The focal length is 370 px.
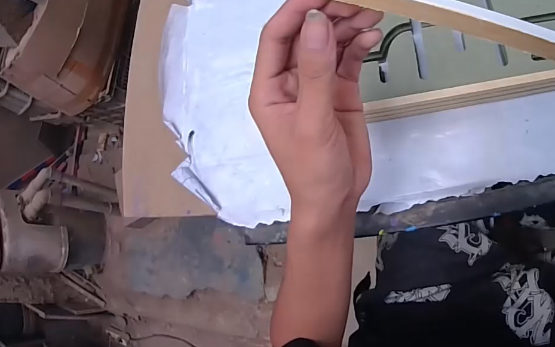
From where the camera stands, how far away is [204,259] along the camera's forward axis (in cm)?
126.5

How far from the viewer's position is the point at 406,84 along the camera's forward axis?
34.8 cm

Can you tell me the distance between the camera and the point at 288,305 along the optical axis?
331mm

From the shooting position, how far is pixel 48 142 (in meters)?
1.634

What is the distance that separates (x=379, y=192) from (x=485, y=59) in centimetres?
18.1

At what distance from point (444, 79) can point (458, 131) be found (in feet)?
0.199

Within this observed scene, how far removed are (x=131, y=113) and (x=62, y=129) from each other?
149.4 centimetres

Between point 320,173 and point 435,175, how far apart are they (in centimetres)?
19.8

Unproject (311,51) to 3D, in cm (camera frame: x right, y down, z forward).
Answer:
(1.7, -6.5, 19.0)

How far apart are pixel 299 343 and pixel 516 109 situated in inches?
13.12

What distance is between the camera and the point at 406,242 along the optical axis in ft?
1.520

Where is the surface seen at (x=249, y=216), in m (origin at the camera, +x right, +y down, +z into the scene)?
(-0.035, 0.053, 0.450)

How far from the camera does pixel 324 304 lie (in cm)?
31.2

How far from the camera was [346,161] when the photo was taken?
0.728 ft

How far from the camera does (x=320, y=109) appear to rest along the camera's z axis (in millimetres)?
200

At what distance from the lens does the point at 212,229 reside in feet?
4.115

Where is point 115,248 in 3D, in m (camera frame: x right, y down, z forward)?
(-0.707, 0.346, 1.463)
